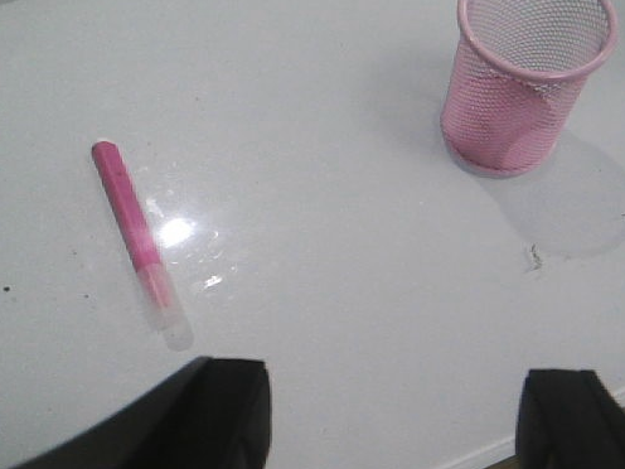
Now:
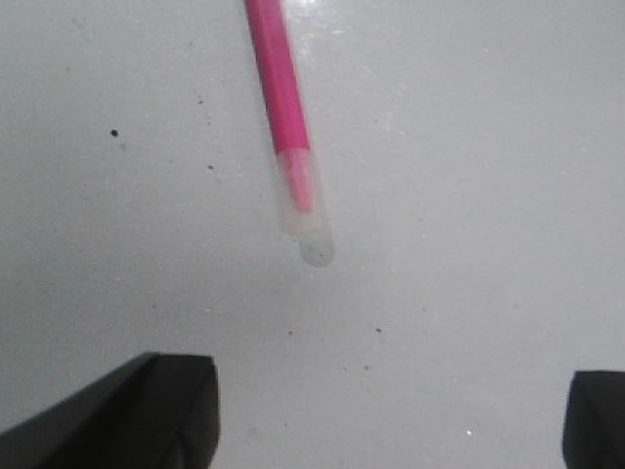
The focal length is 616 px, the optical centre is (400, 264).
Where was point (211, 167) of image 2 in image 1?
[86, 295]
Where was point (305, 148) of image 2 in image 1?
[158, 263]
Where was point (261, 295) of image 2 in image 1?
[137, 379]
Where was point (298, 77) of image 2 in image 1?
[147, 222]
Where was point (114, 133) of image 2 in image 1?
[6, 288]
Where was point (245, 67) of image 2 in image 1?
[106, 224]
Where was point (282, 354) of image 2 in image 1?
hidden
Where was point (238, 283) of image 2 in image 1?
[117, 374]
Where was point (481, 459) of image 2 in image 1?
[334, 459]
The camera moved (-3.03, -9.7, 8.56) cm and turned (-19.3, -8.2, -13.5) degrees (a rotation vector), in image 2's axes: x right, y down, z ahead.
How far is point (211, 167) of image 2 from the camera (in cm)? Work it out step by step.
Match in image 1: (86, 295)
Lens distortion: small
Corrected for the turn = (86, 295) rotated by (19.3, 8.2, 13.5) degrees = (201, 23)
Parallax in y = 23 − 167 = -144 px
Pixels from centre = 23 − 264 = -241 px
Depth = (focal length × move down − pixels from centre × move ahead) / parallax = (616 × (-9.7) − (-241) × 8.56) / (-144) = (-5975.2 − (-2062.96)) / (-144) = -3912.24 / (-144) = 27.2 cm
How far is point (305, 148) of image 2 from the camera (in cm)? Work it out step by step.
Match in image 1: (158, 263)
Lens distortion: small
Corrected for the turn = (158, 263) rotated by (19.3, 8.2, 13.5) degrees = (273, 4)
Parallax in y = 4 − 148 = -144 px
Pixels from centre = 4 − 264 = -260 px
Depth = (focal length × move down − pixels from centre × move ahead) / parallax = (616 × (-9.7) − (-260) × 8.56) / (-144) = (-5975.2 − (-2225.6)) / (-144) = -3749.6 / (-144) = 26.0 cm
